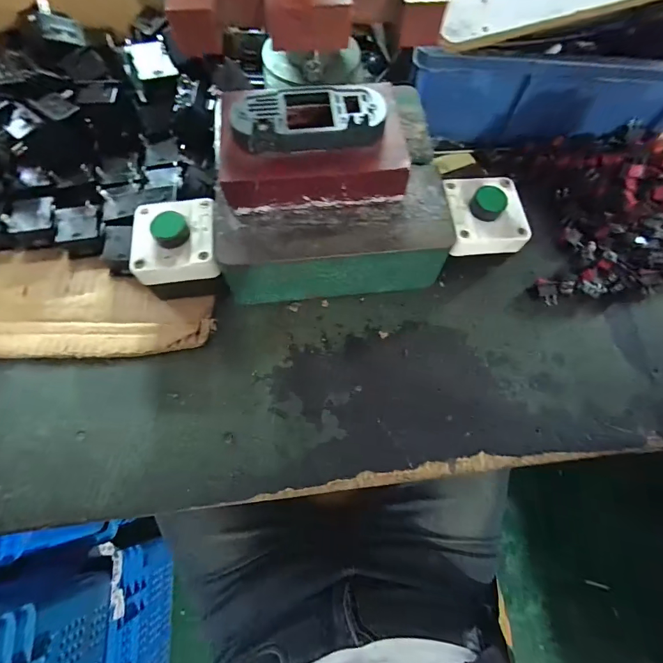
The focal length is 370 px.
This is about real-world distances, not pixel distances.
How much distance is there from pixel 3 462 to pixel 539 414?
426 millimetres

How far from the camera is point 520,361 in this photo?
32.8 centimetres

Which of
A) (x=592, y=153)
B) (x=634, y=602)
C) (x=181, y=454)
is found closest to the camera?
(x=181, y=454)

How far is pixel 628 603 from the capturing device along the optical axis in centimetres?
83.1

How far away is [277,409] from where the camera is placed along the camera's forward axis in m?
0.311

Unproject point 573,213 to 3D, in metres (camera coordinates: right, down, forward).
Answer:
(0.241, -0.117, 0.371)

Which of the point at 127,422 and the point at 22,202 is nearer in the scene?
the point at 127,422

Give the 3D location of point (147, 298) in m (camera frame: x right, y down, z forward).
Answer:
(-0.167, -0.030, 0.338)

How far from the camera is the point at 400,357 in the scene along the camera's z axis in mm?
332

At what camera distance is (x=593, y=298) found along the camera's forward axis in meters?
0.341

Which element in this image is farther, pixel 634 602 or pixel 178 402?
pixel 634 602

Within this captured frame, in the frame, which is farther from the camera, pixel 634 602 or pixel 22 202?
pixel 634 602

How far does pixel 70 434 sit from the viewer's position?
0.296 meters

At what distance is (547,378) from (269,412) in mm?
238

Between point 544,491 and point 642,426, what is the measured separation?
2.759ft

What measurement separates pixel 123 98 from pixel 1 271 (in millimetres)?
200

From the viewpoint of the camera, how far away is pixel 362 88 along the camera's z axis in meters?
0.284

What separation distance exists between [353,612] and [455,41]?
0.503 metres

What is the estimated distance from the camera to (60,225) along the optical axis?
334 millimetres

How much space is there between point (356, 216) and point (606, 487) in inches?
38.12

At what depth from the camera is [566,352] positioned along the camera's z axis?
33.3 centimetres

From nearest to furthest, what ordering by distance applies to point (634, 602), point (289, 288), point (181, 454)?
point (181, 454) → point (289, 288) → point (634, 602)

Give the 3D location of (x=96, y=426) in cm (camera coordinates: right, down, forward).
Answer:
(-19.0, 7.7, 30.0)
